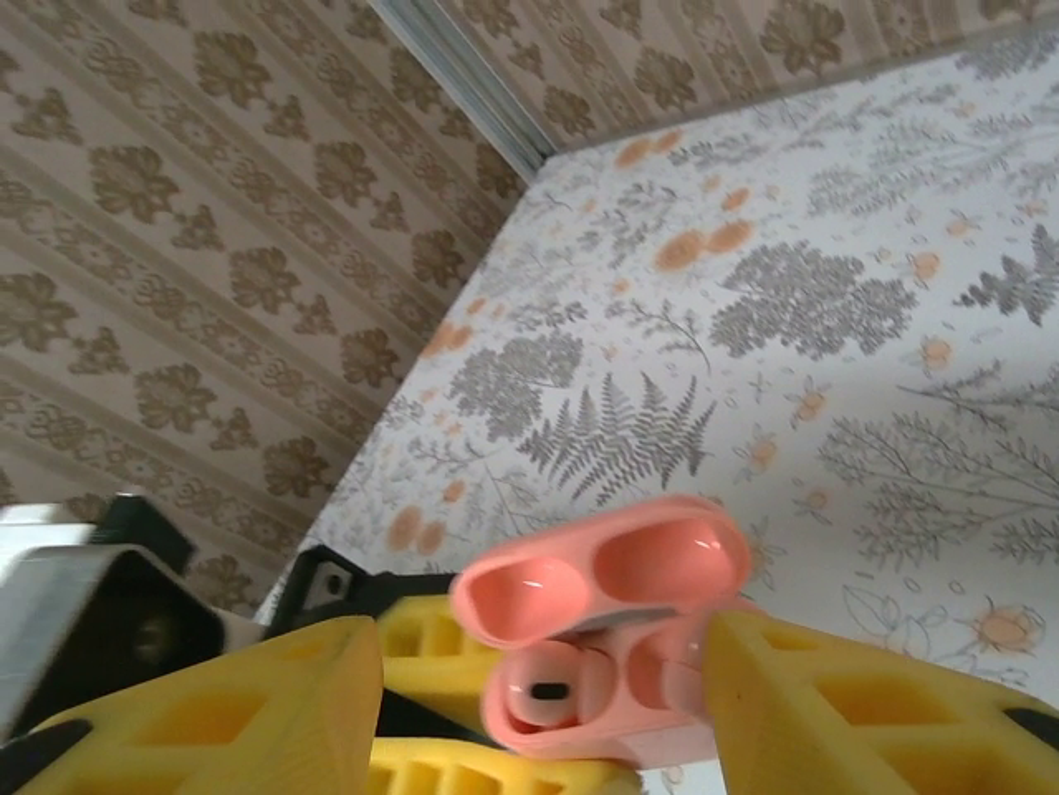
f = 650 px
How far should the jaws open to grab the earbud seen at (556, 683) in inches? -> 0.8 inches
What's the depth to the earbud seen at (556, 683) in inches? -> 4.8 inches
